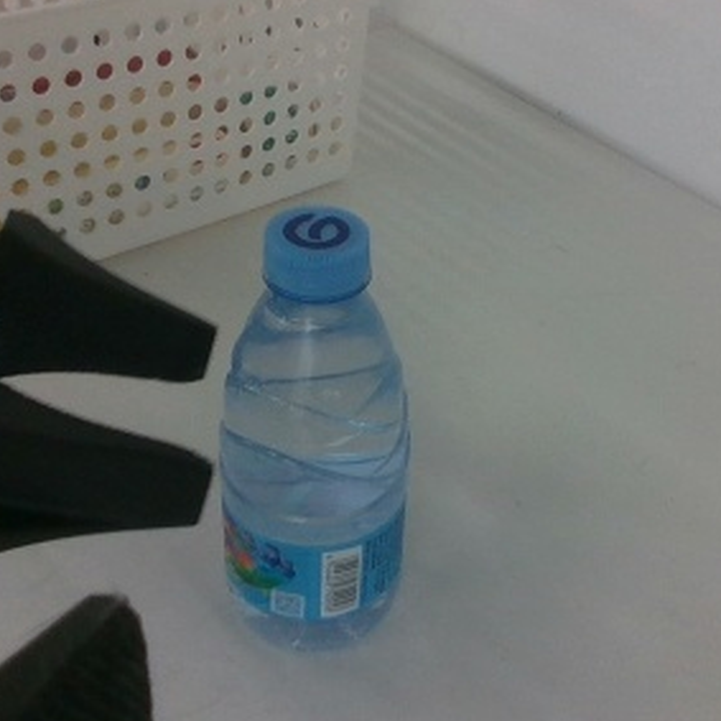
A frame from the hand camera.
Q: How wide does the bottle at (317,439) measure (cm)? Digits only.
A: 6.0
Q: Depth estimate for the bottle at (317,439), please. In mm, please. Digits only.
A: 351
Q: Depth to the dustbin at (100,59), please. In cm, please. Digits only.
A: 52.3
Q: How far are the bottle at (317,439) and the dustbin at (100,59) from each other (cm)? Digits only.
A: 26.1
